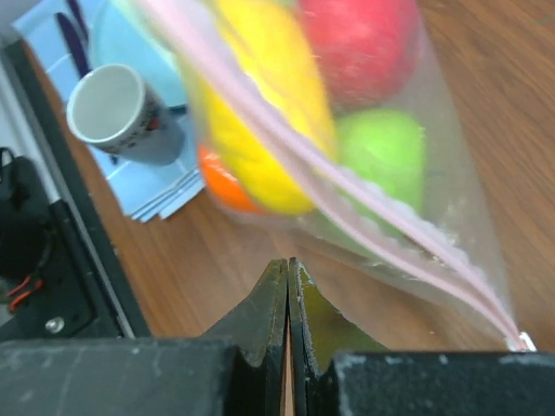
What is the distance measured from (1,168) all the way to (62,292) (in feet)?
0.501

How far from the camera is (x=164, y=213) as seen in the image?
1.312 feet

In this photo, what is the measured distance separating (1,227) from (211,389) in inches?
14.93

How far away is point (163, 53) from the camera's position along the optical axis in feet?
1.453

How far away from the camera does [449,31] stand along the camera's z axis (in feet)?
1.232

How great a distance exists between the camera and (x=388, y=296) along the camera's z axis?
0.330 metres

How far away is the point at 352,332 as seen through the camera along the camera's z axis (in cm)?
8.3

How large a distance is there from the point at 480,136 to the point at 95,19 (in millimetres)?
418

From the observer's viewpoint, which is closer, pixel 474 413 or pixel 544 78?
pixel 474 413

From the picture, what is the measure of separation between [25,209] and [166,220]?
152mm

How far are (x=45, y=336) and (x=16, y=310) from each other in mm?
46

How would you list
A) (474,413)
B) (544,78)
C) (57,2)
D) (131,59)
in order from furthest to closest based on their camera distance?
(57,2) > (131,59) > (544,78) > (474,413)

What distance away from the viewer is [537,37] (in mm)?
353

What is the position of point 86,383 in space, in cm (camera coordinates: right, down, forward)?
(-1.5, 1.3, 3.2)

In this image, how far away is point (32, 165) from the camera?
45.3cm

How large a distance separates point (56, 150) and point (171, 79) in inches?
5.87

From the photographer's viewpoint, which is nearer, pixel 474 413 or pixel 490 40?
pixel 474 413

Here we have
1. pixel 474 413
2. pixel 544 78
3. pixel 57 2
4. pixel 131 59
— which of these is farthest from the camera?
pixel 57 2

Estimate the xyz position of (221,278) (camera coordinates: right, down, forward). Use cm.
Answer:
(-4.9, 6.1, 37.1)

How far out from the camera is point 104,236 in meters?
0.417

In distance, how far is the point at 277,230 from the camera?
36.8 cm

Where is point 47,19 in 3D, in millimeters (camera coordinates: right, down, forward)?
(-268, -219, 504)
